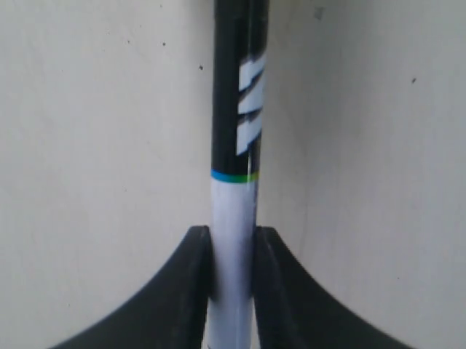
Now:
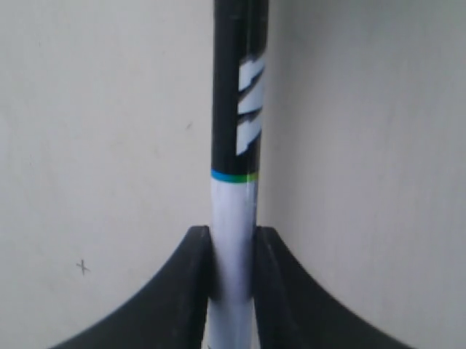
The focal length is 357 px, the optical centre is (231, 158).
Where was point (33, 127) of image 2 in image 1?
out of view
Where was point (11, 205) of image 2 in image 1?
out of view
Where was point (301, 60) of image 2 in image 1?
out of view
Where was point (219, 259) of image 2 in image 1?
moved
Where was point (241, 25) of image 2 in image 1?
moved
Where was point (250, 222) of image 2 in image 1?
moved
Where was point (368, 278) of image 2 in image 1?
out of view
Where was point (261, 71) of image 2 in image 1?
moved
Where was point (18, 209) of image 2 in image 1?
out of view
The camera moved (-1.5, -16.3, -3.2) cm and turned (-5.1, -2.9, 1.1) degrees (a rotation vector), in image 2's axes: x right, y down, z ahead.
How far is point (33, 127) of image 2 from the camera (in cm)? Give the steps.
Same point in image 1: out of view, so can't triangulate
Estimated depth: about 16.4 cm
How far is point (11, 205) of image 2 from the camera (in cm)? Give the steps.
Same point in image 1: out of view, so can't triangulate
Estimated depth: about 19.0 cm
